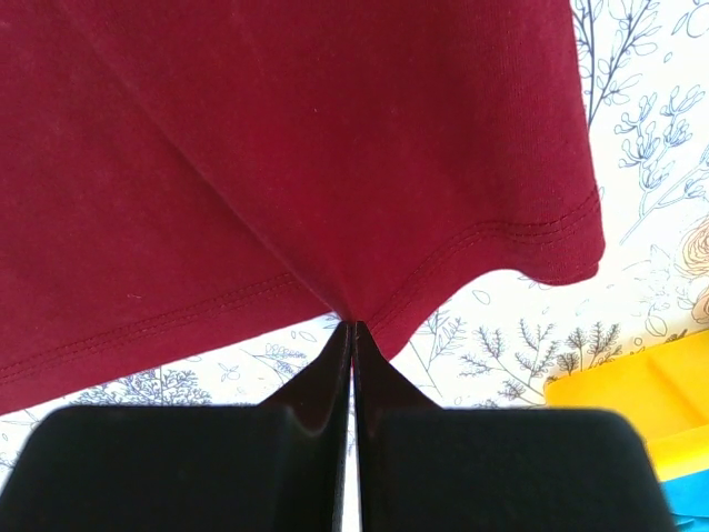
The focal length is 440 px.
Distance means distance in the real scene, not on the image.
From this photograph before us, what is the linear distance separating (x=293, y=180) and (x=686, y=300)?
19.2 cm

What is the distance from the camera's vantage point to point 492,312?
0.192 metres

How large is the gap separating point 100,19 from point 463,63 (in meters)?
0.094

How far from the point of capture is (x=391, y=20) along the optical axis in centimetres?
11.7

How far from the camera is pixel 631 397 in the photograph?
7.85 inches

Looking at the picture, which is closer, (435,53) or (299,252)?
(435,53)

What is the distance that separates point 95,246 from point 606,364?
0.234 metres

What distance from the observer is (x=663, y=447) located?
0.169 m

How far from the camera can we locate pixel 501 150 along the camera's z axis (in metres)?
0.140

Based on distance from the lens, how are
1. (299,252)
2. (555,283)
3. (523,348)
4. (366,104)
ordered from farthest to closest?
(523,348) → (555,283) → (299,252) → (366,104)

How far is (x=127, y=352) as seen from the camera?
0.173 m

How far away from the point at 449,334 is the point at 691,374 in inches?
4.39

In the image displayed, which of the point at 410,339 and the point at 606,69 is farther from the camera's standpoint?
the point at 410,339

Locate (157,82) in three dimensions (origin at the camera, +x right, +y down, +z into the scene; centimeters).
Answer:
(-5.2, -4.9, 11.6)

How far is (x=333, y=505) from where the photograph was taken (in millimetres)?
64

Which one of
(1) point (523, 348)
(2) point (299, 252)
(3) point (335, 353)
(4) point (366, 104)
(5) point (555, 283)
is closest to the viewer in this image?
(3) point (335, 353)

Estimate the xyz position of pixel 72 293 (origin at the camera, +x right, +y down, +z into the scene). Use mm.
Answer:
(-100, 10, 154)

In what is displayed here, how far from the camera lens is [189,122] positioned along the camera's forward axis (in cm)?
12.3

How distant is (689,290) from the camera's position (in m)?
0.199

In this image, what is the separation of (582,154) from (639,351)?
0.131 m

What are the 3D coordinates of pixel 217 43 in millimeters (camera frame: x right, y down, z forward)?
(-35, -57, 112)

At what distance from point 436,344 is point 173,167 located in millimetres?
132

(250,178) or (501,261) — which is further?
(501,261)
